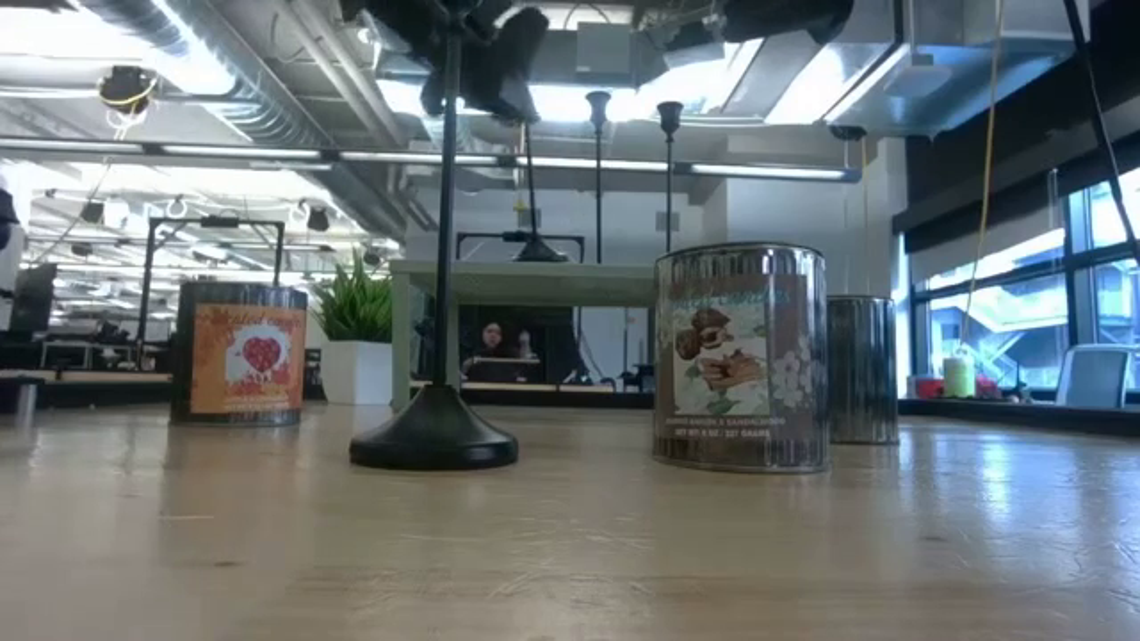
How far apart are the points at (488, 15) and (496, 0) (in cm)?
2.0
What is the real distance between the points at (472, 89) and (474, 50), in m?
0.050
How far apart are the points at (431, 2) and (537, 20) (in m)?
0.098
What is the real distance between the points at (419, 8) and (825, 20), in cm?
34.4
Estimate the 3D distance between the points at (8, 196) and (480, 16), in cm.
40.6
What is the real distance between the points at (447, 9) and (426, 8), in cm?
2.2
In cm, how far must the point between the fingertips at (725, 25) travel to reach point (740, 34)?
1.9
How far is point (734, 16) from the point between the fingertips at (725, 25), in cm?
2.1
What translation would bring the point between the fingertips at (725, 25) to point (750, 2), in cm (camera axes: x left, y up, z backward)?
-0.9, 0.1, 2.6
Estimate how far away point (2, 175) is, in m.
0.412
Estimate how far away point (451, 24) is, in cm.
54.4
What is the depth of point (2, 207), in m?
0.413
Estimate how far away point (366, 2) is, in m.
0.504
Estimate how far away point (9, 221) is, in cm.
41.6
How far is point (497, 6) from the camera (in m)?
0.580
